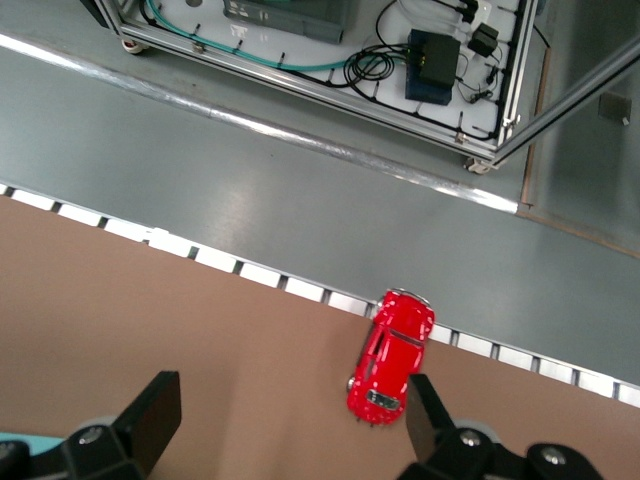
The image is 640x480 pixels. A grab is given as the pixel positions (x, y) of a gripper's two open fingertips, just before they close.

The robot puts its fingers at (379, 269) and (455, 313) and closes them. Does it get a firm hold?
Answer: No

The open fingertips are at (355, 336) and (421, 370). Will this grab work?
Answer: Yes

